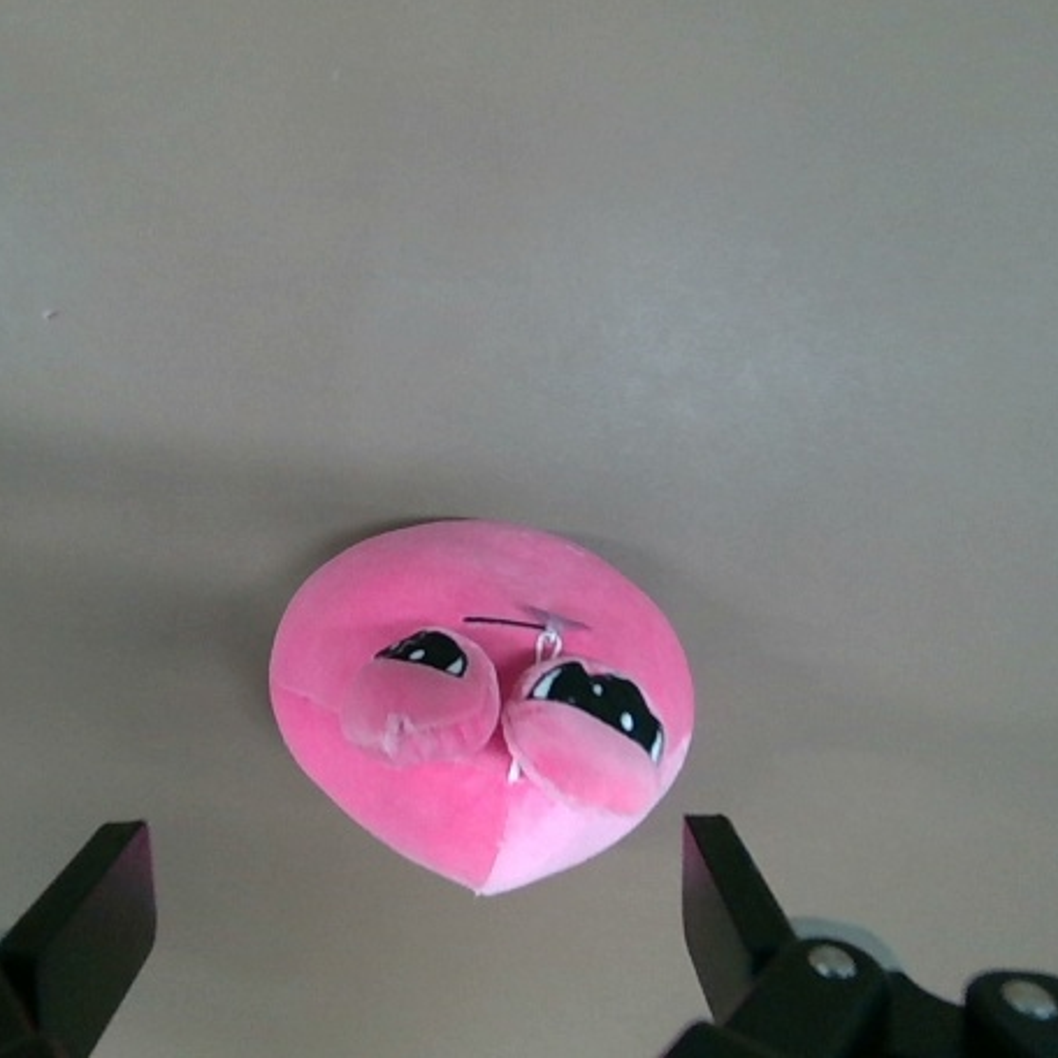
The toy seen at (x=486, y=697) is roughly 6.4 in across.
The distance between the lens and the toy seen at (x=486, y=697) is 11.4 in.
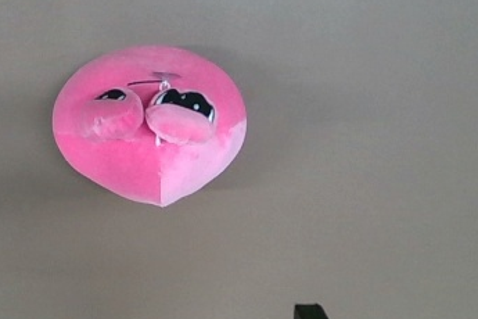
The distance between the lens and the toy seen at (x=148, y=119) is 16.8 in.
